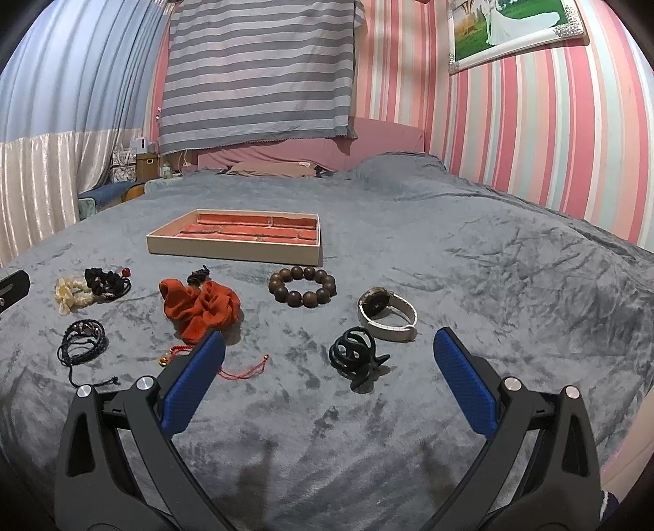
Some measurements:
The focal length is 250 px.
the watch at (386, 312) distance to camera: 32.5 centimeters.
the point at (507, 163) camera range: 106.5 centimeters.
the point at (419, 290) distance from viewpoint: 36.9 centimeters.
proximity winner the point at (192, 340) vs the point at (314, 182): The point at (192, 340).
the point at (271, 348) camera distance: 24.1 centimeters.
